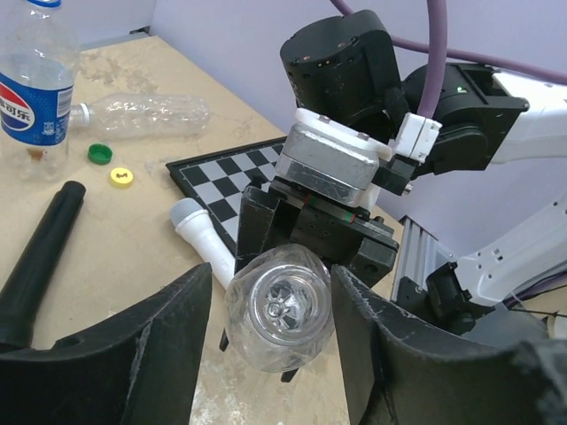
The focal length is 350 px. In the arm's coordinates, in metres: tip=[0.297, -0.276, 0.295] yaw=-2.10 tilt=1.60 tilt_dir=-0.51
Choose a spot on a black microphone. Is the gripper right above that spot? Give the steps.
Black microphone: at (24, 289)
Where the gripper would land: (270, 272)
Error right in the image ≈ -0.139 m
Error up in the image ≈ 0.085 m (as if seen from straight overhead; perspective puts the point's pixel below the landing spot)
Image right, in the arm's axes = (cos(yaw), sin(yaw)) = (cos(-2.10), sin(-2.10)) = (-0.505, -0.863)
Image up, in the arm's axes = (-sin(yaw), cos(yaw)) = (0.863, -0.505)
Move = error right × image right + error up × image up = -0.139 × (-0.505, -0.863) + 0.085 × (0.863, -0.505) = (0.144, 0.077) m
Target = tip + move = (0.297, -0.276) + (0.144, 0.077) = (0.441, -0.199) m
Distance to move = √(0.144² + 0.077²) = 0.163 m
Lined up (within 0.02 m)? 0.163 ≥ 0.02, so no
